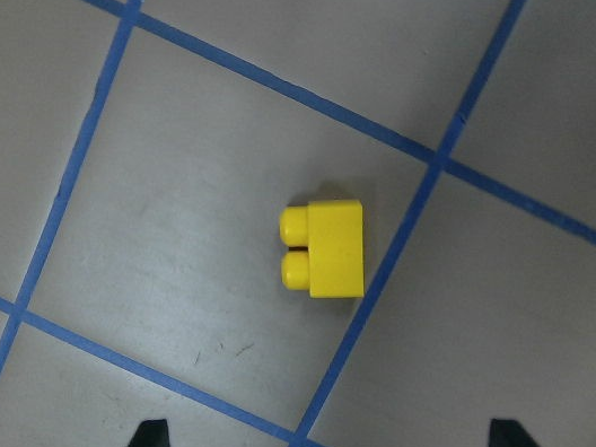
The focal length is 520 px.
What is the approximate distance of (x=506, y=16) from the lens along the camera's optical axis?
0.365m

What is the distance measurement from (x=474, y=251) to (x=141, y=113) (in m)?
0.264

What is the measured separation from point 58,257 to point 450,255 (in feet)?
0.973

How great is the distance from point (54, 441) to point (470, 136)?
15.86 inches

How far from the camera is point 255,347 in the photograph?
15.91 inches

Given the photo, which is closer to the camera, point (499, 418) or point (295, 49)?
point (295, 49)

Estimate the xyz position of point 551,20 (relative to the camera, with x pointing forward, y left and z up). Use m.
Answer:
(0.365, -0.174, 0.139)

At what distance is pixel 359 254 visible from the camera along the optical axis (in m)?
0.360

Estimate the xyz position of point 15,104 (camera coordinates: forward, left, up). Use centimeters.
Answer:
(37.9, 20.5, 8.6)

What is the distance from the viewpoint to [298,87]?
374 millimetres

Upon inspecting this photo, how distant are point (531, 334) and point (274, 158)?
236mm

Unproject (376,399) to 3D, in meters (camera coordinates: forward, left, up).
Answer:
(0.409, -0.062, -0.138)

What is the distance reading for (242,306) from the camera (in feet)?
1.311

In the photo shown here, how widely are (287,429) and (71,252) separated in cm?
21.8

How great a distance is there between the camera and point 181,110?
0.378 metres

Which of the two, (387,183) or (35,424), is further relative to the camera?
(35,424)

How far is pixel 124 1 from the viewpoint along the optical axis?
14.49 inches

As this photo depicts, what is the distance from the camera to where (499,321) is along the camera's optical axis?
39.7 cm

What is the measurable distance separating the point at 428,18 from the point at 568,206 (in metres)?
0.168

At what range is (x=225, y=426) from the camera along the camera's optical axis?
0.414 meters

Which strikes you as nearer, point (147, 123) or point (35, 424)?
point (147, 123)
